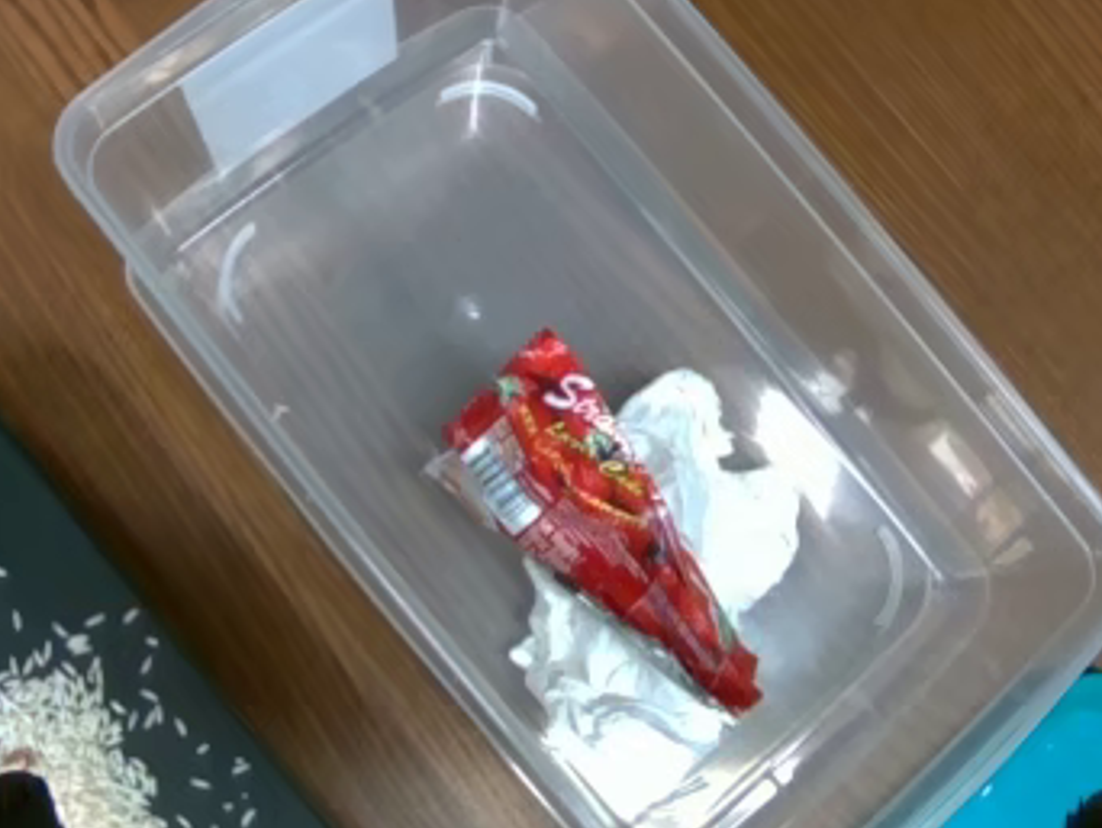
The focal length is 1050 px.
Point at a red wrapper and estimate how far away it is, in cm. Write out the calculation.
Position in the image: (546, 475)
Edge pixels: (483, 389), (756, 663)
Span in the image = √((756 - 483)² + (663 - 389)²) = 387 px
True span ≈ 12.5 cm
Depth = focal length × true span / span in the image = 1050 × 12.5 / 387 = 33.9 cm
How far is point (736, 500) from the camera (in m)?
0.385
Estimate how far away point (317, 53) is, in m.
0.353
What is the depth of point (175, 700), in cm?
36.9
